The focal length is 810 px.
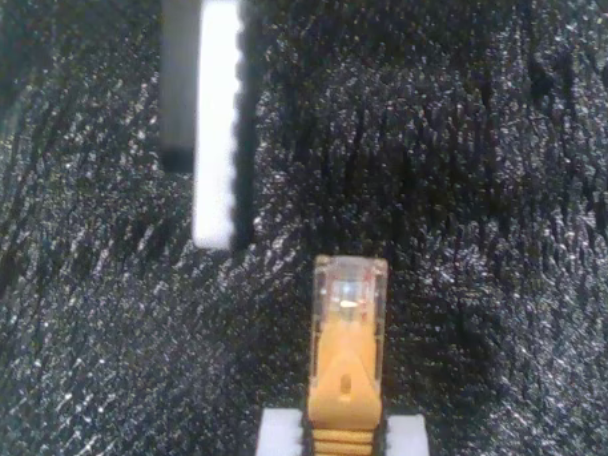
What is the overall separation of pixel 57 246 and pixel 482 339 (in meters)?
0.238

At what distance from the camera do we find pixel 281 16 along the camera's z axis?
45.5 centimetres

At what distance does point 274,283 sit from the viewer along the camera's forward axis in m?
0.438

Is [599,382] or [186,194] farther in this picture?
[186,194]

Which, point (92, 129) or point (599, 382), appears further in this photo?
point (92, 129)

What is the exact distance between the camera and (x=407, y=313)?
1.394 ft

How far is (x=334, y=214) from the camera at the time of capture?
0.438 m

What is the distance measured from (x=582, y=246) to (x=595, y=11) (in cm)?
12.6

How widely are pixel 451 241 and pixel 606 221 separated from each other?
0.080 m

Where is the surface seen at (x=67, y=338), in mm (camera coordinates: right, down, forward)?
(-129, 61, 453)

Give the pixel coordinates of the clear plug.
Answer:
(349, 291)

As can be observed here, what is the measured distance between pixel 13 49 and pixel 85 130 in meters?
0.065

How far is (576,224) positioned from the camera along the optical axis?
1.373 feet

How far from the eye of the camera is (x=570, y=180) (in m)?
0.421

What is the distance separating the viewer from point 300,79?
45.0cm

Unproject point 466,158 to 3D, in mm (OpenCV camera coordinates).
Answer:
(87, -37, 431)

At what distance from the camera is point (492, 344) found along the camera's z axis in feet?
1.366
